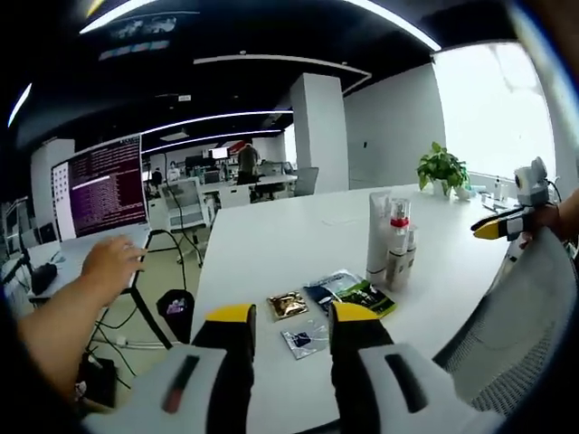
Estimate the camera's range to the smooth white table at (289, 244). Report lengths in centimetres. Digits only.
Answer:
57.5
How far does the camera sit from point (138, 196) (centimetres)? Digits only.
Answer:
34.9
Tell me how far into the scene point (324, 103) sits, measured from the camera. Report lengths in centimetres. Digits only.
Answer:
286.6
At what distance from the camera does point (425, 99) appear (centimetres)? Digits only.
Answer:
193.1
Say whether point (402, 119) is located less than 500 centimetres from the camera that shot this. (yes/no)
Answer:
Yes.
Point (271, 344) or point (365, 257): which one is nearer the camera?
Answer:
point (271, 344)
Using depth, how far is the smooth white table at (289, 244) from point (402, 119) (centimetres)? Digits only.
Answer:
314.3
Quick one: depth of point (351, 319) (centimetres)? Digits only.
Answer:
8.5
